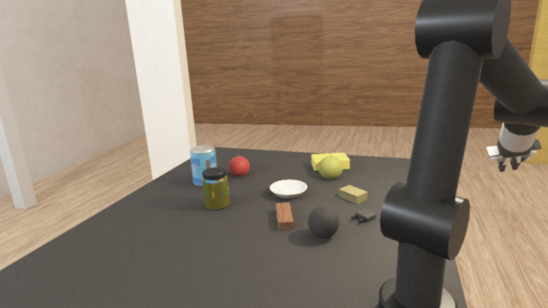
<question>Is it more than 100 centimeters from the camera to the plug at pixel <364, 215>?</question>
<answer>No</answer>
<question>The can at pixel <201, 161> is how far from the camera in cm?</question>
<answer>103.0 centimeters</answer>
<question>How far do you reckon the jar at pixel <215, 188> is from the can at pixel <201, 161> in cm?</question>
<answer>17.4 centimeters</answer>
<question>Tell me the distance from the viewpoint to the jar at pixel <215, 188>. [cm]</question>
<answer>88.2 centimeters</answer>
<question>Find the distance between pixel <57, 208> and the camera. [cm]</question>
<answer>248.7 centimeters</answer>
